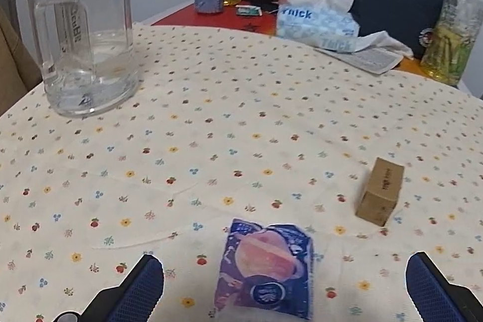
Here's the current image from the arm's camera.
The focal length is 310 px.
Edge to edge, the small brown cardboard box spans 3 cm.
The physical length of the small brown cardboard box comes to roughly 5 cm.
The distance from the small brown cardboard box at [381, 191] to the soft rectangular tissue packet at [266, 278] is 11 cm.
